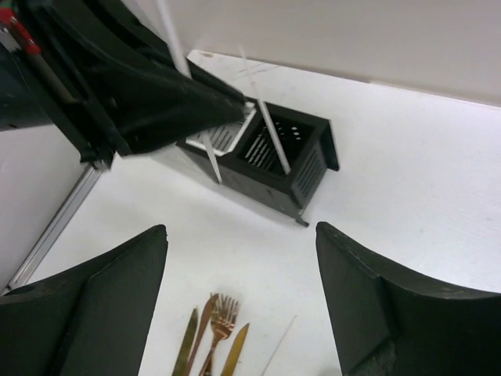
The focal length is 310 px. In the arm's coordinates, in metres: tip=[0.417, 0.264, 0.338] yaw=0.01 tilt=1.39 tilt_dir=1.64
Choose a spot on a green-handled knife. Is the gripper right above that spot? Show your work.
Green-handled knife: at (185, 350)
Going straight down, the gripper lands at: (327, 312)
Gap right in the image ≈ -0.209 m
Gap up in the image ≈ -0.041 m
Image right, in the arm's axes = (cos(yaw), sin(yaw)) = (cos(0.01), sin(0.01)) = (1.000, 0.010)
Image up, in the arm's axes = (-sin(yaw), cos(yaw)) = (-0.010, 1.000)
Move = gap right × image right + gap up × image up = -0.209 × (1.000, 0.010) + (-0.041) × (-0.010, 1.000) = (-0.209, -0.043) m
Target = tip + move = (0.417, 0.264) + (-0.209, -0.043) = (0.208, 0.221) m
Distance to move = √((-0.209)² + (-0.043)²) = 0.213 m
Lined up (within 0.02 m)? 0.213 ≥ 0.02, so no
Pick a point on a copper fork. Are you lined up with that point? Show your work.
Copper fork: at (225, 312)
Going straight down, the gripper lands at: (327, 312)
Gap right in the image ≈ -0.146 m
Gap up in the image ≈ 0.007 m
Image right, in the arm's axes = (cos(yaw), sin(yaw)) = (cos(0.01), sin(0.01)) = (1.000, 0.010)
Image up, in the arm's axes = (-sin(yaw), cos(yaw)) = (-0.010, 1.000)
Move = gap right × image right + gap up × image up = -0.146 × (1.000, 0.010) + 0.007 × (-0.010, 1.000) = (-0.146, 0.006) m
Target = tip + move = (0.417, 0.264) + (-0.146, 0.006) = (0.271, 0.270) m
Distance to move = √((-0.146)² + 0.006²) = 0.146 m
Lined up (within 0.02 m)? 0.146 ≥ 0.02, so no
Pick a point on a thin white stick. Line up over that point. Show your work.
Thin white stick: at (268, 121)
Going straight down, the gripper lands at: (327, 312)
Gap right in the image ≈ -0.031 m
Gap up in the image ≈ 0.220 m
Image right, in the arm's axes = (cos(yaw), sin(yaw)) = (cos(0.01), sin(0.01)) = (1.000, 0.010)
Image up, in the arm's axes = (-sin(yaw), cos(yaw)) = (-0.010, 1.000)
Move = gap right × image right + gap up × image up = -0.031 × (1.000, 0.010) + 0.220 × (-0.010, 1.000) = (-0.033, 0.220) m
Target = tip + move = (0.417, 0.264) + (-0.033, 0.220) = (0.384, 0.484) m
Distance to move = √((-0.033)² + 0.220²) = 0.222 m
Lined up before moving (within 0.02 m)? 0.222 ≥ 0.02, so no
